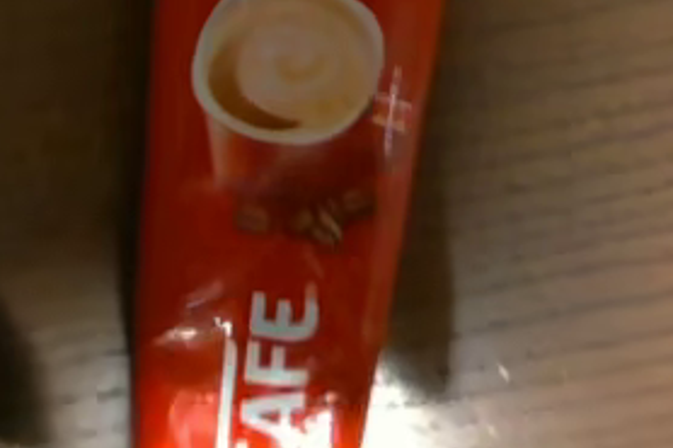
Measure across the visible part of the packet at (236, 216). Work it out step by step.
True size: about 2.8 cm
Edge pixels: (144, 212), (402, 225)
Size in the image = sqrt((402 - 144)^2 + (225 - 212)^2) = 258 px
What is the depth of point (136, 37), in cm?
8.6
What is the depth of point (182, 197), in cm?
8.3
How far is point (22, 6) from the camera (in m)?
0.084
